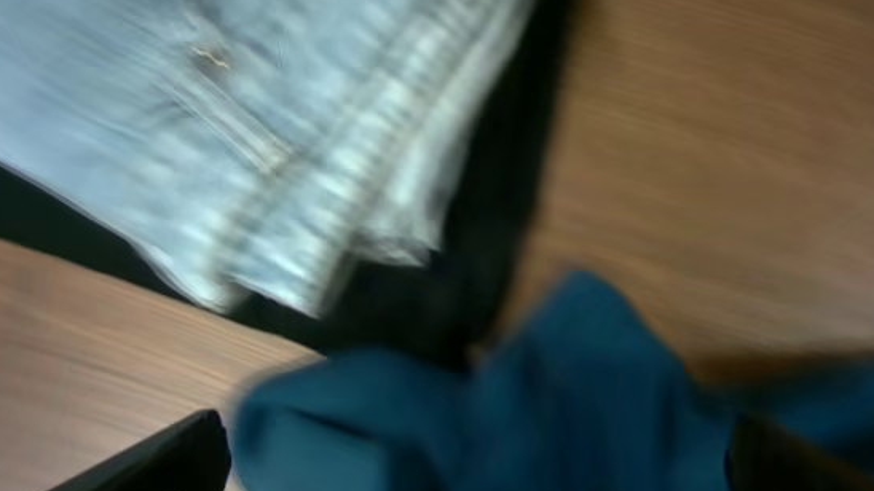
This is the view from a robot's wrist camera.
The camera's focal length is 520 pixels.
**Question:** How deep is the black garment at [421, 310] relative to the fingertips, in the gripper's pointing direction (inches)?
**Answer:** Approx. 4.7 inches.

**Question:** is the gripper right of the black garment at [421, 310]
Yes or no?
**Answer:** Yes.

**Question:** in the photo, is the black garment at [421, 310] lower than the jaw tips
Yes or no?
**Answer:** No.

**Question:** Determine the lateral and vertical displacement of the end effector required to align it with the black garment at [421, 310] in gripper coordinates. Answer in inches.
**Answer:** Left 1.0 inches, down 1.9 inches.

